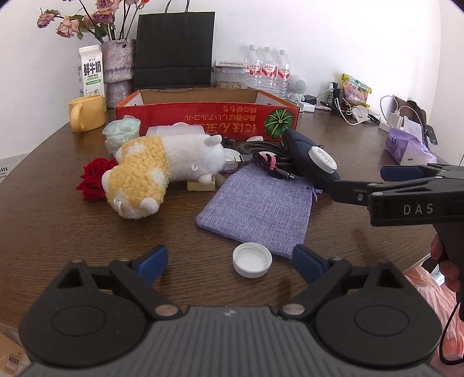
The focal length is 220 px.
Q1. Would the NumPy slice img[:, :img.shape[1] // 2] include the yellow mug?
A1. Yes

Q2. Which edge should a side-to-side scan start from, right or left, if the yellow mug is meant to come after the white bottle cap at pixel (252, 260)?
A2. Right

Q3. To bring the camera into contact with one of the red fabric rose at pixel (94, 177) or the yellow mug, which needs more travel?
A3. The yellow mug

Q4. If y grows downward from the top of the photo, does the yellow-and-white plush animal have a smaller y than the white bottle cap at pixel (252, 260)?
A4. Yes

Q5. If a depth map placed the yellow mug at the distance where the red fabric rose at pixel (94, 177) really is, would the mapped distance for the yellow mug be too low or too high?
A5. Too low

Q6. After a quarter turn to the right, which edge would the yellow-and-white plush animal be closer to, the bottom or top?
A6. Top

